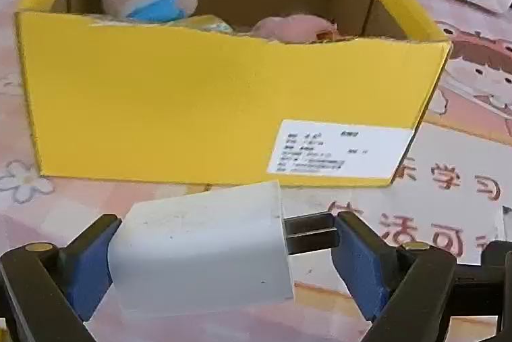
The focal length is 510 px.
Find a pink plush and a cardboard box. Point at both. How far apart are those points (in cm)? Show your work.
Pink plush: at (290, 26), depth ≈ 39.0 cm
Cardboard box: at (121, 99), depth ≈ 26.8 cm
Offset in the image plane ≈ 12.0 cm
Depth offset = 39.0 - 26.8 = 12.2 cm
Total distance = √(offset in the image plane² + depth offset²) = √(12.0² + 12.2²) = 17.1 cm
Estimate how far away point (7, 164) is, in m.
0.307
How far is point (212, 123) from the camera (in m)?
0.282
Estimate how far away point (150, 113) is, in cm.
27.5
